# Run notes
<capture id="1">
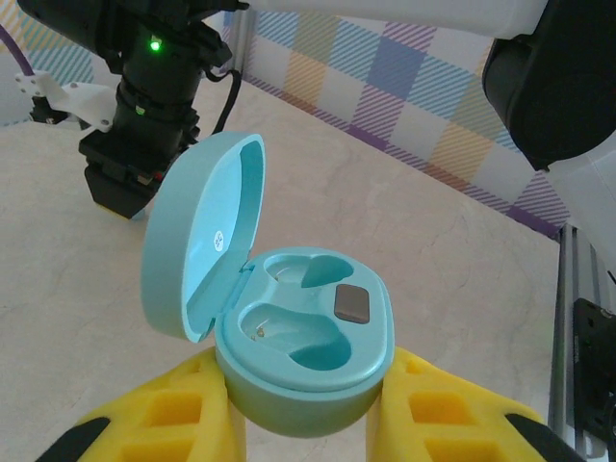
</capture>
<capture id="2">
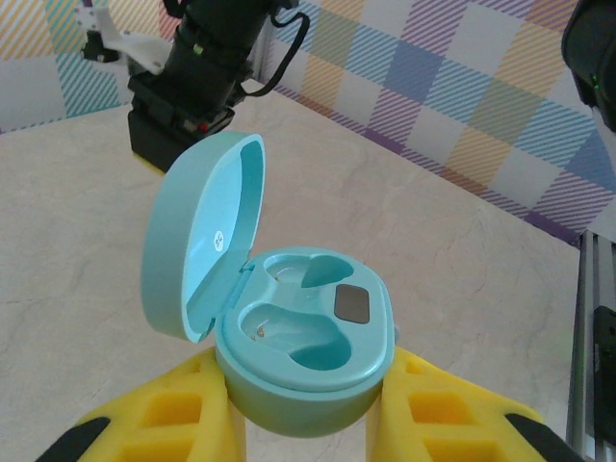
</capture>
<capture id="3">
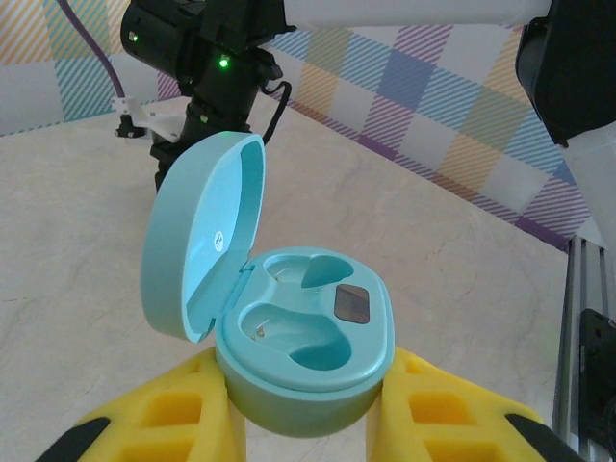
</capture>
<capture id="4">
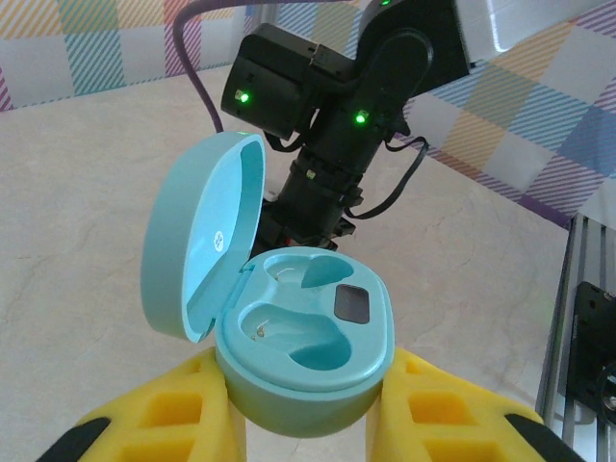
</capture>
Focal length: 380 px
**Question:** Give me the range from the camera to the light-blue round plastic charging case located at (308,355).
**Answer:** 8.1 cm

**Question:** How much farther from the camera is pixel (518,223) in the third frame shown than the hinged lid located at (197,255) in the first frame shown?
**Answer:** 61.5 cm

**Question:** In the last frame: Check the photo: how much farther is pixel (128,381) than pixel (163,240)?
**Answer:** 22.3 cm

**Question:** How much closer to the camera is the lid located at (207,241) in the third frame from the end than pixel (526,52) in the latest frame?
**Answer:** 50.9 cm

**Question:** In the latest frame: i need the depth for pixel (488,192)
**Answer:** 64.1 cm

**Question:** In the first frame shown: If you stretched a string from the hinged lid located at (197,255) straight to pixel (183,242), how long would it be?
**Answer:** 3.0 cm

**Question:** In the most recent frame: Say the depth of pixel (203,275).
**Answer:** 9.6 cm

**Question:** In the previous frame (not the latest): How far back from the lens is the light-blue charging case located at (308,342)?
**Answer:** 8.3 cm

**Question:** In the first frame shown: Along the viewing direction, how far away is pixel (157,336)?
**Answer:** 32.4 cm

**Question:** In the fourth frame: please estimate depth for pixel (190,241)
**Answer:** 6.3 cm

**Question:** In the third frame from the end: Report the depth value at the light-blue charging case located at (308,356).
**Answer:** 8.2 cm

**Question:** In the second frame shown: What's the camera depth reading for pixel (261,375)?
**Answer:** 6.9 cm

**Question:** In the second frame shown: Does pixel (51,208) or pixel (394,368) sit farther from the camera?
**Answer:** pixel (51,208)

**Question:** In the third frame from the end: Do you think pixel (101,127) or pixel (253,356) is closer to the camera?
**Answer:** pixel (253,356)

